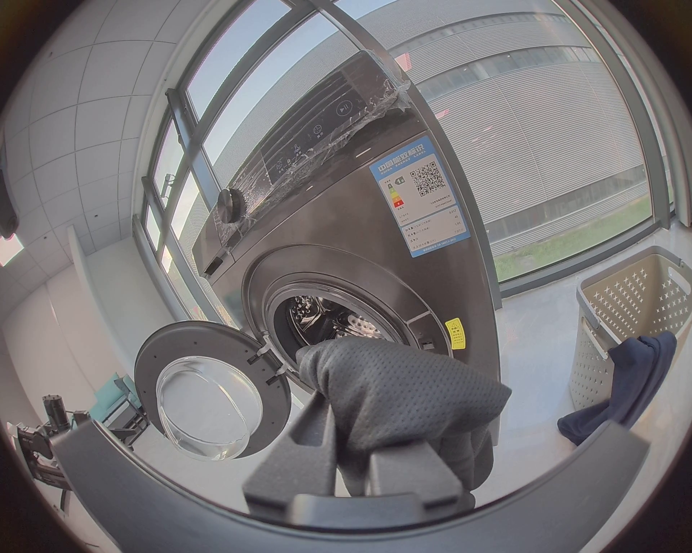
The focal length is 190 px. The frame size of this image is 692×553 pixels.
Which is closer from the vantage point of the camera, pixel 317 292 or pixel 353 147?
pixel 353 147

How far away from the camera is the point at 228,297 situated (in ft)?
1.414

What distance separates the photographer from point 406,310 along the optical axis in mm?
246

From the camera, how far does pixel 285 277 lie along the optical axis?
12.60 inches

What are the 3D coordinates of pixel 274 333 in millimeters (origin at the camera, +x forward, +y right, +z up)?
(415, -171, -137)

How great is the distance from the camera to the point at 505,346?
1.929 feet

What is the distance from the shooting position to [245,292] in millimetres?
389

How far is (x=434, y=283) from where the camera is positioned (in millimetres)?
206

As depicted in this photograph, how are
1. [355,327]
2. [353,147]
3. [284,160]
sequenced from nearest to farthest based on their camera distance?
[353,147] < [284,160] < [355,327]

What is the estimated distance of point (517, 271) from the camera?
79.2cm

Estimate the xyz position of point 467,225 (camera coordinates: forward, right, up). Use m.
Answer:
(0.167, 0.122, 0.051)

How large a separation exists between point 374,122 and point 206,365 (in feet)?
1.855

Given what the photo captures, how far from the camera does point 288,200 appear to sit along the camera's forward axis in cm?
23.2

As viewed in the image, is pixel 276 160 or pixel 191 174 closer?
pixel 276 160

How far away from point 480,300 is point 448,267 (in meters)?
0.059

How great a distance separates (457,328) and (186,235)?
2792 millimetres

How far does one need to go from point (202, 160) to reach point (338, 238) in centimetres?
188.7

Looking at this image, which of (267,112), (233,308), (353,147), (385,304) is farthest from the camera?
(267,112)

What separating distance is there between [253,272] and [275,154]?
0.744 feet

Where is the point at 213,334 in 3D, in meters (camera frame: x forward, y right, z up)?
(0.380, -0.320, -0.141)

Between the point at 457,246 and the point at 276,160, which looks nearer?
the point at 457,246

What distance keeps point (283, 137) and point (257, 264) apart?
0.734 ft

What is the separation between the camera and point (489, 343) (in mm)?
206
